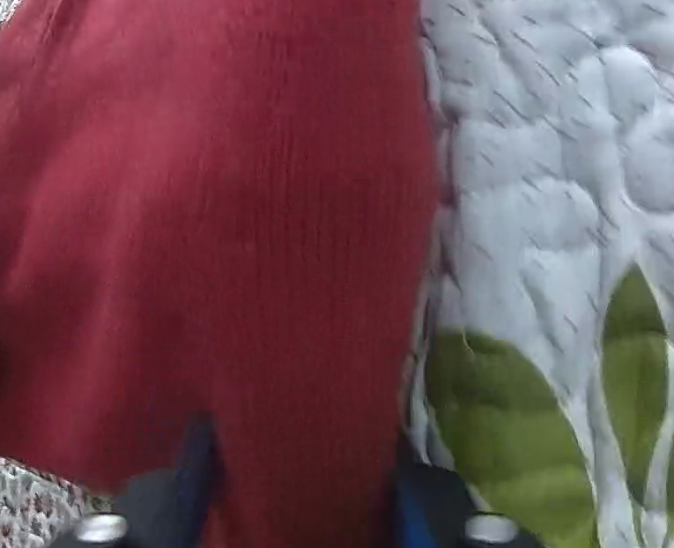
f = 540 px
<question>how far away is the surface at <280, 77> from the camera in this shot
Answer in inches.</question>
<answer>3.7 inches</answer>
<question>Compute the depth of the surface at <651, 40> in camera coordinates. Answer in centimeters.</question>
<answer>9.6 centimeters</answer>
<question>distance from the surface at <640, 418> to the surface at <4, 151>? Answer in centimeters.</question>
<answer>22.1 centimeters</answer>
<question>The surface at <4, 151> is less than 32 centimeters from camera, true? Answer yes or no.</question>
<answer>Yes</answer>
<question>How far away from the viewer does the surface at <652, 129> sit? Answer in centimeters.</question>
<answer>9.7 centimeters</answer>
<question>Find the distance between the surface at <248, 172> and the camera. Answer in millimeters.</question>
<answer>95 millimeters</answer>
